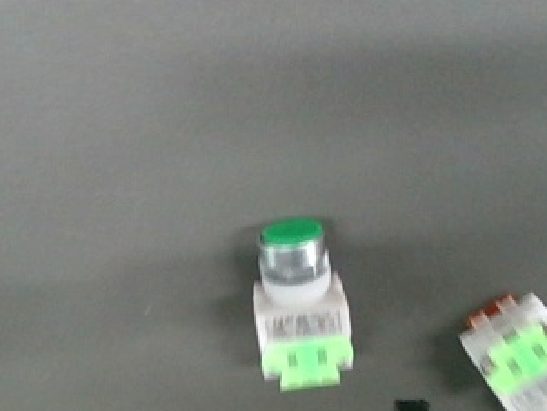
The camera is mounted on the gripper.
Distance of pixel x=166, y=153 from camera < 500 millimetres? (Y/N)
Y.
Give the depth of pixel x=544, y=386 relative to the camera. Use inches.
I'd estimate 11.5 inches.
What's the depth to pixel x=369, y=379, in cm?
Somewhere near 32.1 centimetres.
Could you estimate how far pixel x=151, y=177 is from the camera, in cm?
I'd estimate 28.3 centimetres.
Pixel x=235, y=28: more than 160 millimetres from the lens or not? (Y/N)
Y.
